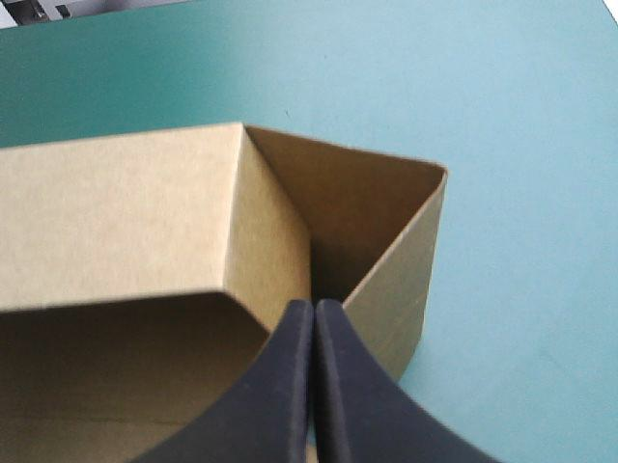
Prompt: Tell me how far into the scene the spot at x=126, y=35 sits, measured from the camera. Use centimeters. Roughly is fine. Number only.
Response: 59

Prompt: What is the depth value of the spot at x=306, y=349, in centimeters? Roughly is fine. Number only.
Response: 9

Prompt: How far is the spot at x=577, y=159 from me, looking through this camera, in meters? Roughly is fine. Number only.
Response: 0.41

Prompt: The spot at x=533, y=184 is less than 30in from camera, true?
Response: Yes.

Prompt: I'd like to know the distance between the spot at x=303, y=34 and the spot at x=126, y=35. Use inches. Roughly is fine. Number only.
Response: 9

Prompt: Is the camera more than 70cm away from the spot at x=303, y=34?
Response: No.

